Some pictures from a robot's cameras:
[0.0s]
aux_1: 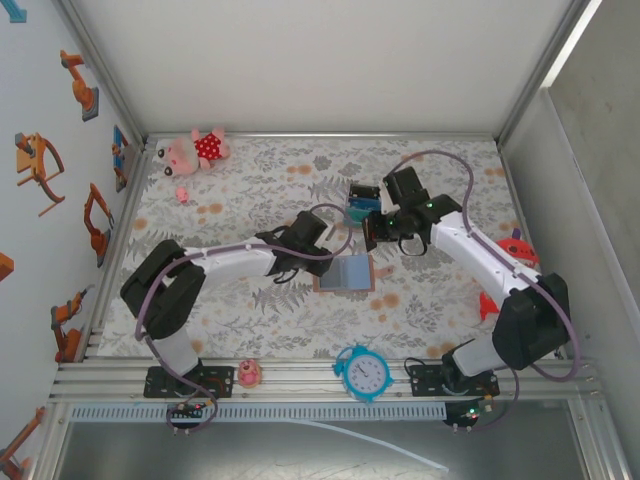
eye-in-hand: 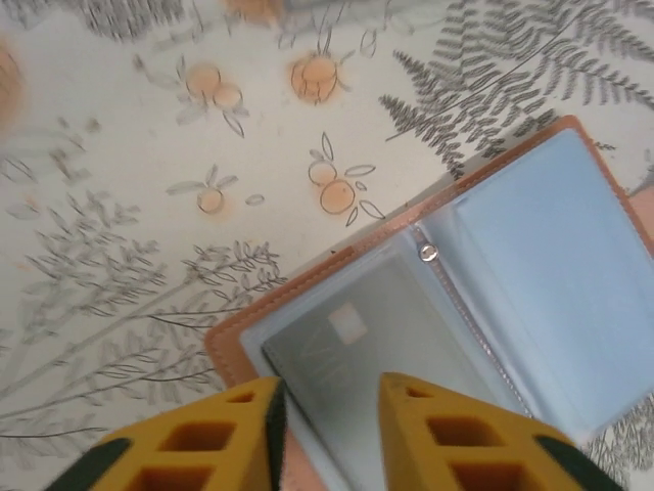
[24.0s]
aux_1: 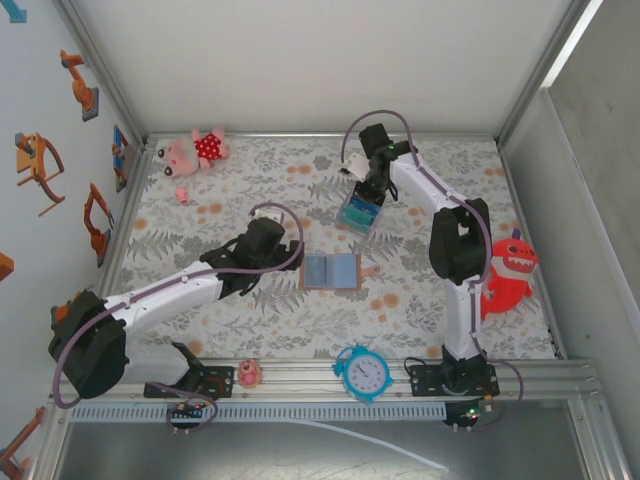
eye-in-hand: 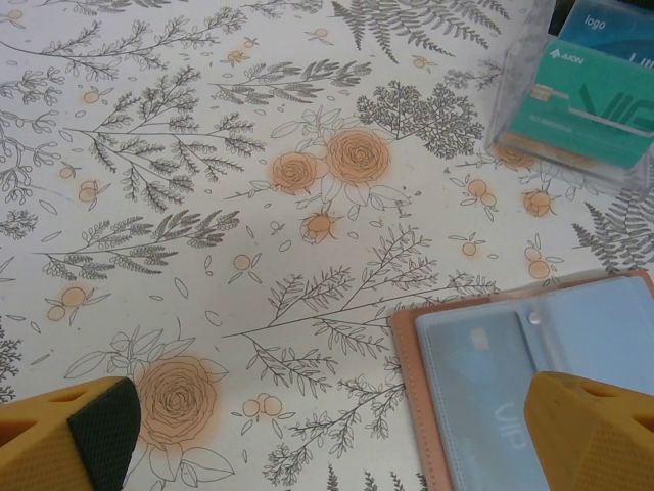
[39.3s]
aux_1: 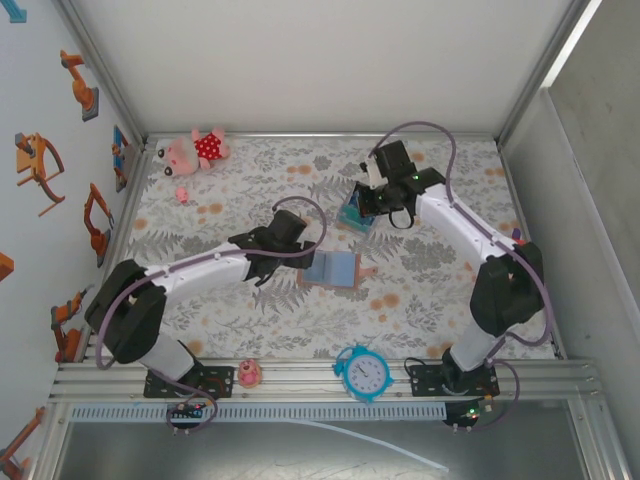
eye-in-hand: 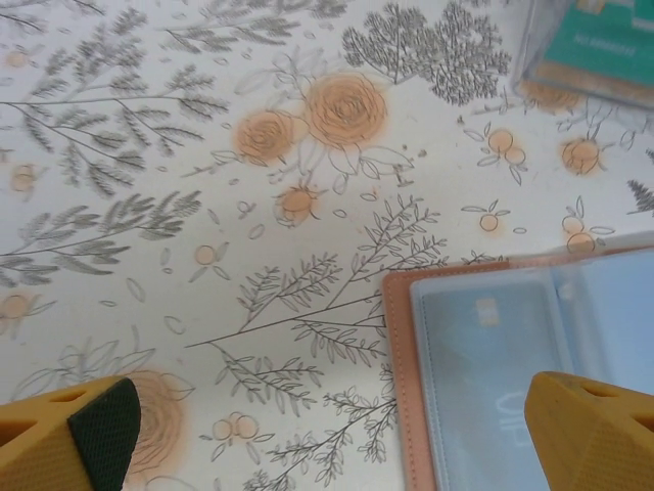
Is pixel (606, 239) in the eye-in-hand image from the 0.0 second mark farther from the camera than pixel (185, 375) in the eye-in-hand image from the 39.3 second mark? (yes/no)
no

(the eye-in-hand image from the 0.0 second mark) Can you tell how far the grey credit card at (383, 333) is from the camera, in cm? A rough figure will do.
13

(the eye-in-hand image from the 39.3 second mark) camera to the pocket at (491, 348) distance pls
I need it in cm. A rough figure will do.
17

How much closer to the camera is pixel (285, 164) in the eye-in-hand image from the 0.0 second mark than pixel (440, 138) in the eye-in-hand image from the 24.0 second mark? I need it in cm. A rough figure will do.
12

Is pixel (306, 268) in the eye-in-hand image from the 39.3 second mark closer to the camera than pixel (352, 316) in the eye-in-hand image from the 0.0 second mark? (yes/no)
no

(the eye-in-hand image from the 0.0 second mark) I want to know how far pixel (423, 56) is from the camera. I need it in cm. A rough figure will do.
15

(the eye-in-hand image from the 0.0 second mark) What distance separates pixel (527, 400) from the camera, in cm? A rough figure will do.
14

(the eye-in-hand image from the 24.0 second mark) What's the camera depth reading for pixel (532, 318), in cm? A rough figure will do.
21

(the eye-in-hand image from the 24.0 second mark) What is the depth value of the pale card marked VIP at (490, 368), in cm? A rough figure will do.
20

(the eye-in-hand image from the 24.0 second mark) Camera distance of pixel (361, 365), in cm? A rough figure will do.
21

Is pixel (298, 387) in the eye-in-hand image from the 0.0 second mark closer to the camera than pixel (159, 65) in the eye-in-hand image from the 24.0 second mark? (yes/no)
yes

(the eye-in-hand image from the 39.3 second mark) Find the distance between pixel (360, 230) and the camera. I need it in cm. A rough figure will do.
19

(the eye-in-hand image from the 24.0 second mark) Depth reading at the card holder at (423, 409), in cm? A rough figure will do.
20

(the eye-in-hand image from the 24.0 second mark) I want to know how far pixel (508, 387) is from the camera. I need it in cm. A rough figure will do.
20

